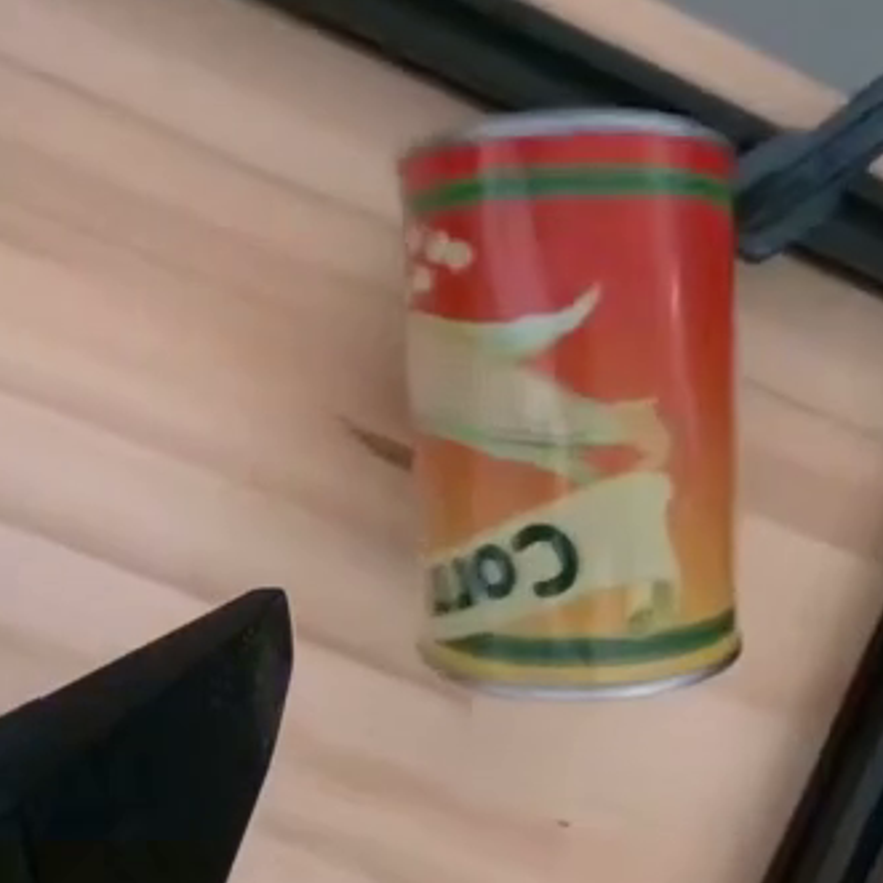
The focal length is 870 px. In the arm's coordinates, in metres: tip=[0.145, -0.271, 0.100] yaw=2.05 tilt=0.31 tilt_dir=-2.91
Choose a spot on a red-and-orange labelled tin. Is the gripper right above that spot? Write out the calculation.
Red-and-orange labelled tin: pixel (572, 409)
Spot straight below the gripper: (569, 573)
Gap right in the image ~ 0.000 m
Gap up in the image ~ 0.027 m
Image right, in the arm's axes = (cos(yaw), sin(yaw)) = (cos(2.05), sin(2.05)) = (-0.461, 0.887)
Image up, in the arm's axes = (-sin(yaw), cos(yaw)) = (-0.887, -0.461)
Move = gap right * image right + gap up * image up = 0.000 * (-0.461, 0.887) + 0.027 * (-0.887, -0.461) = (-0.024, -0.012) m
Goal = tip + move = (0.145, -0.271) + (-0.024, -0.012) = (0.121, -0.283) m
Length of the move = sqrt((-0.024)**2 + (-0.012)**2) = 0.027 m
Lined up (within 0.02 m)? 0.027 >= 0.02, so no
